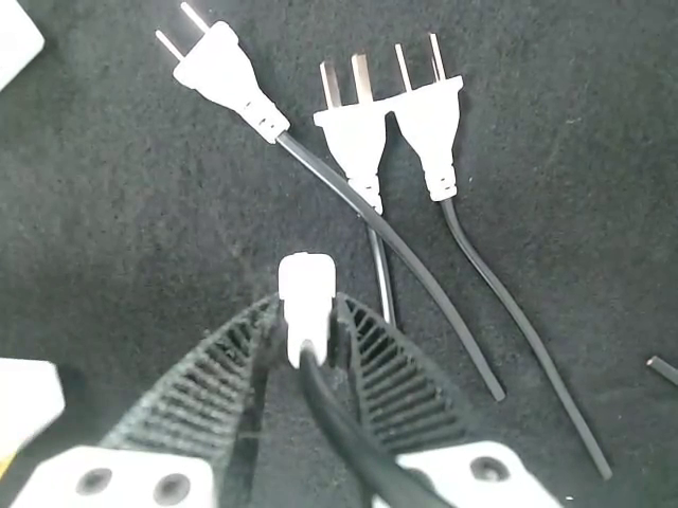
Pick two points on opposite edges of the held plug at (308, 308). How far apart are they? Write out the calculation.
Physical size ≈ 1.3 cm
Endpoints: (284, 310), (331, 308)
Size in pixels = √((331 − 284)² + (310 − 308)²) = 47 px
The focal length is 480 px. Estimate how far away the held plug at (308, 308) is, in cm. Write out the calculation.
Depth = focal length × physical size / size in pixels = 480 × 1.3 / 47 = 13.3 cm
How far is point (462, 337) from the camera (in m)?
0.178
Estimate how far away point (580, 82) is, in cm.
16.2
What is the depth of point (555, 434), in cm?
18.4
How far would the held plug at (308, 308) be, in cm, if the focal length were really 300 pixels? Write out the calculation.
Depth = focal length × physical size / size in pixels = 300 × 1.3 / 47 = 8.3 cm
